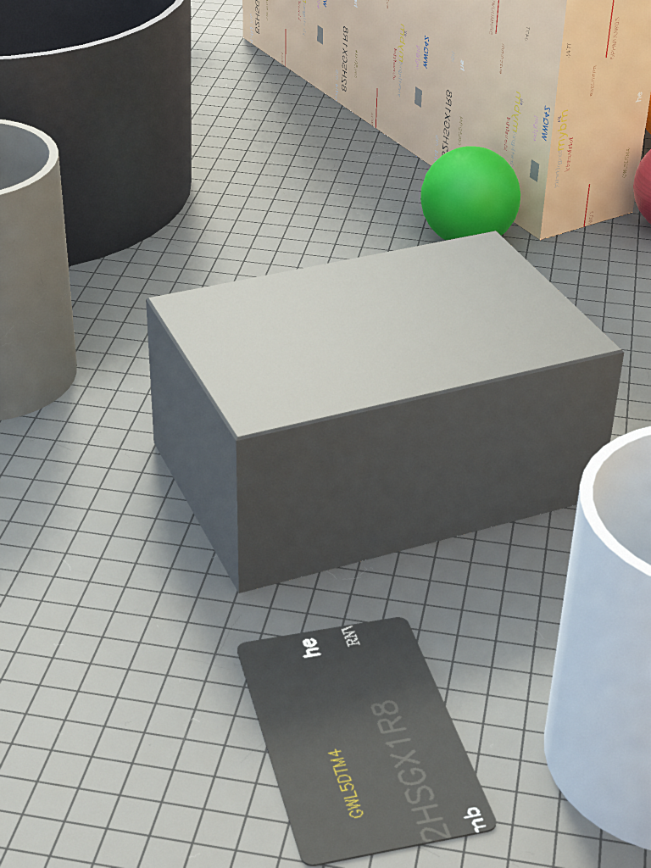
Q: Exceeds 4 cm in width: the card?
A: Yes.
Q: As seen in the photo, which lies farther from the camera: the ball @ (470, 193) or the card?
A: The ball.
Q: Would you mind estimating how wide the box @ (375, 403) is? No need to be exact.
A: 10 cm.
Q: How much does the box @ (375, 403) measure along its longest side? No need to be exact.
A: 16 cm.
